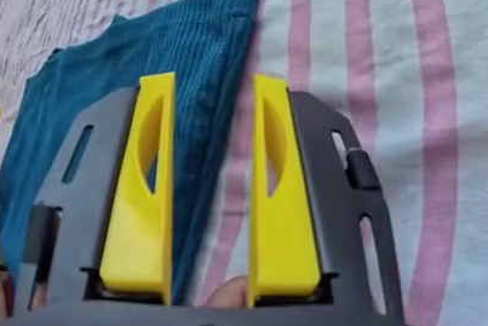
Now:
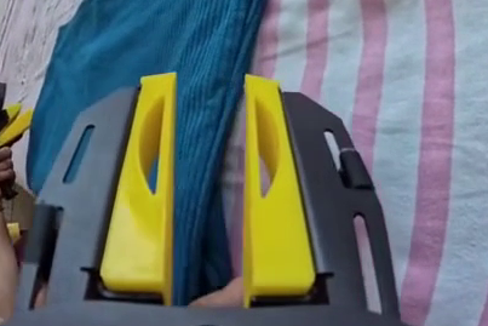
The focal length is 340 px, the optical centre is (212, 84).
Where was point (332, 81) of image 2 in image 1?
hidden
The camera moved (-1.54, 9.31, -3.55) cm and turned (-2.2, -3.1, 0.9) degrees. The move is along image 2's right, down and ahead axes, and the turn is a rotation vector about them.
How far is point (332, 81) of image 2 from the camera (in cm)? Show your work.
In image 1: hidden, so can't triangulate
Estimated depth ~ 20.1 cm
